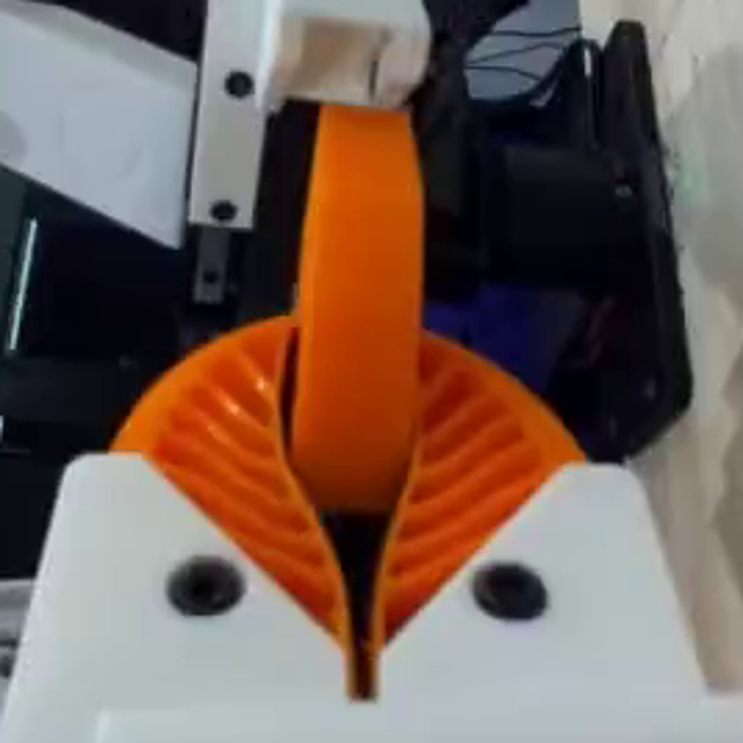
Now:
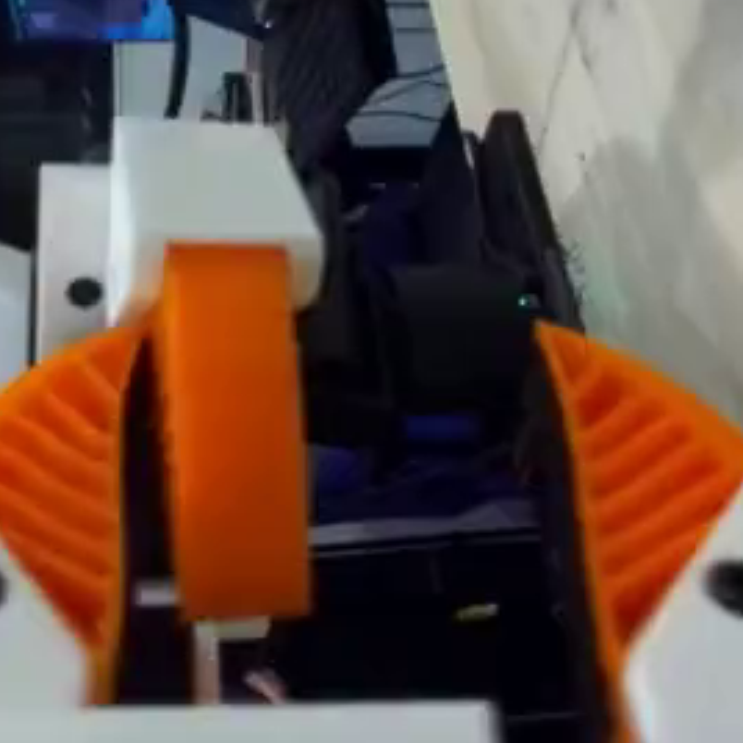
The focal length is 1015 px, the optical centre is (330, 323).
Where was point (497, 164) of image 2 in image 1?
[613, 70]
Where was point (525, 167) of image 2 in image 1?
[639, 72]
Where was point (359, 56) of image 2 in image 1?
out of view
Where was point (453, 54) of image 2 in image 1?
out of view
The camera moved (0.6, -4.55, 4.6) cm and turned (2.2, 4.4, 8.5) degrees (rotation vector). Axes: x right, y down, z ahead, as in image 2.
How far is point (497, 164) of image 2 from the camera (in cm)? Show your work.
In image 1: (613, 70)
Lens distortion: small
With the camera's turn undone = (613, 70) rotated by (-2.2, -4.4, -8.5) degrees = (492, 83)
Disparity in y = 83 - 164 = -81 px
Pixels from centre = 83 - 323 = -240 px
Depth = (focal length * move down - pixels from centre * move ahead) / disparity = (1015 * (-4.55) - (-240) * 4.6) / (-81) = (-4618.25 - (-1104)) / (-81) = -3514.25 / (-81) = 43.4 cm
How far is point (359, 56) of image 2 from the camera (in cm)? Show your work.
In image 1: out of view, so can't triangulate
Depth ≈ 72.7 cm
